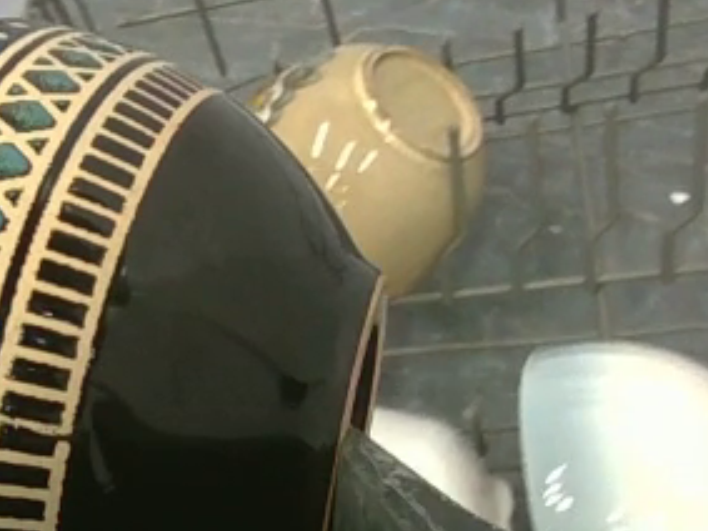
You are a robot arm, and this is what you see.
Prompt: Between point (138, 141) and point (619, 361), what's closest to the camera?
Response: point (138, 141)

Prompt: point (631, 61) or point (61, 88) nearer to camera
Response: point (61, 88)

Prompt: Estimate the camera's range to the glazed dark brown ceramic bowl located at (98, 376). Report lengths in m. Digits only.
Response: 0.112

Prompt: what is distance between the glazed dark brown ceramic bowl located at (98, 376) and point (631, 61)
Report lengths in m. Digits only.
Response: 0.546

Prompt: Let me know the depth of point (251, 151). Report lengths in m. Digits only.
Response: 0.138

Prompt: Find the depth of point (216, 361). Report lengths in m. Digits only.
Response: 0.122

